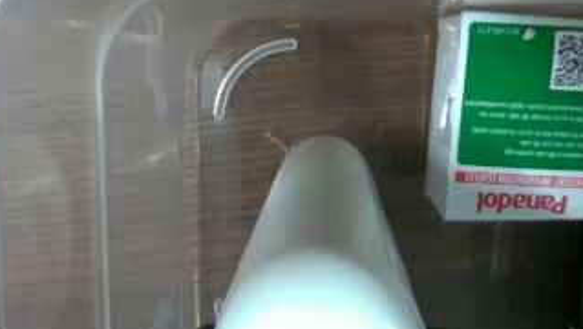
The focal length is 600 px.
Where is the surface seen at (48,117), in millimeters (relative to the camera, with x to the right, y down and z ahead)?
(-69, -13, 174)

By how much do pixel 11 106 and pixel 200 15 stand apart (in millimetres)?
60

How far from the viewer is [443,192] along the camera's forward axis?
0.147 metres

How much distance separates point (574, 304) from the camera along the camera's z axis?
0.172m

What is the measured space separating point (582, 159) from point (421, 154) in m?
0.046

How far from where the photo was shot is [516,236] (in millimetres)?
175

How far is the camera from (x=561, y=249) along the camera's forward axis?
175 mm

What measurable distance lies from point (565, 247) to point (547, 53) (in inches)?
2.71

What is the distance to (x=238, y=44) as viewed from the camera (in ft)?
0.551

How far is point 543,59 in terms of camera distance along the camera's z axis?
134mm

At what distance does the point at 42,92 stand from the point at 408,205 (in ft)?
0.362

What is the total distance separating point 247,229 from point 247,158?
2.1 cm

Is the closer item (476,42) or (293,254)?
(293,254)

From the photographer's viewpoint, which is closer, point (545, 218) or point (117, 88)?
point (545, 218)

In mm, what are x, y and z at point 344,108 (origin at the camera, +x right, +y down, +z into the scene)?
(15, -16, 170)

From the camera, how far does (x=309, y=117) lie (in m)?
0.171

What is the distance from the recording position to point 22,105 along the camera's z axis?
0.173m

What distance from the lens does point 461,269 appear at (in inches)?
7.00

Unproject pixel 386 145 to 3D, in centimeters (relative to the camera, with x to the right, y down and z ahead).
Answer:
(2.8, -0.6, 17.1)

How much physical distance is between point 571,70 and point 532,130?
17mm

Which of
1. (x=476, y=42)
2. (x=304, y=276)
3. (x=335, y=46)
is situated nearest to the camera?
(x=304, y=276)

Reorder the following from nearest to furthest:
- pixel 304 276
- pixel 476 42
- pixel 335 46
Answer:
pixel 304 276 → pixel 476 42 → pixel 335 46

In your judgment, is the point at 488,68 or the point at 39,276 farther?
the point at 39,276
